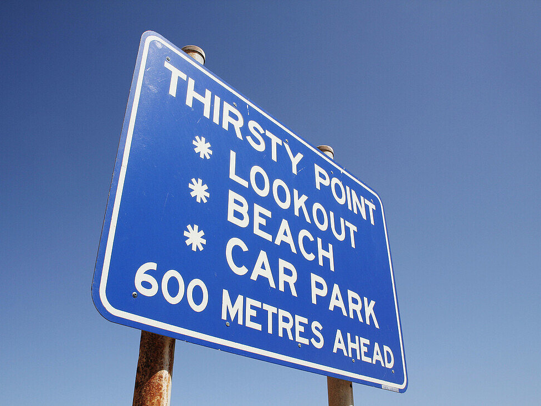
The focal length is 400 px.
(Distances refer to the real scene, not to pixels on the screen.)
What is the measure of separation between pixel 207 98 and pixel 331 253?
85 centimetres

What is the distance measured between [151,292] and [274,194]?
72 centimetres

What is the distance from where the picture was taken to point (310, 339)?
1441 mm

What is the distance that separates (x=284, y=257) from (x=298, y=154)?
1.95ft

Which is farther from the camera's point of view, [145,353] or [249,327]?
[249,327]

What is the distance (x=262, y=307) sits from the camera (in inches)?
51.4

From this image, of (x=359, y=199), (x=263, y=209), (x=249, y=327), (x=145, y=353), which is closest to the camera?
(x=145, y=353)

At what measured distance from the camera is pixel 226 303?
1.19 meters

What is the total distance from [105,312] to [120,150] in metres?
0.44

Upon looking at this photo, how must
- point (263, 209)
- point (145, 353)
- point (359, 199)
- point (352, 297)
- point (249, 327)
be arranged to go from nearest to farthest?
point (145, 353) < point (249, 327) < point (263, 209) < point (352, 297) < point (359, 199)

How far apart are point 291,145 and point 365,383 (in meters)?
1.07

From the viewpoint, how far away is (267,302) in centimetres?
133

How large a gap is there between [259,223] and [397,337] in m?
1.06

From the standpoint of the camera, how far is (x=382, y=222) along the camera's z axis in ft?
7.90

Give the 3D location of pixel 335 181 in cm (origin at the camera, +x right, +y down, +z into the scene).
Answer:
(35, -11, 211)

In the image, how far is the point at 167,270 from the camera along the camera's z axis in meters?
1.08

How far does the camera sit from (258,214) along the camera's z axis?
1463 millimetres

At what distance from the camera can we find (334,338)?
156cm

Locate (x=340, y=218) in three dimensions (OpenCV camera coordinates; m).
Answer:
(0.35, 0.08, 2.00)

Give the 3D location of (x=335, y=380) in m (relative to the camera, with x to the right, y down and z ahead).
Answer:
(0.28, 0.77, 1.73)

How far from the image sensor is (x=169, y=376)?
3.26ft

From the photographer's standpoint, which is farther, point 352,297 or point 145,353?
point 352,297

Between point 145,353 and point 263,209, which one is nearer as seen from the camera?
point 145,353
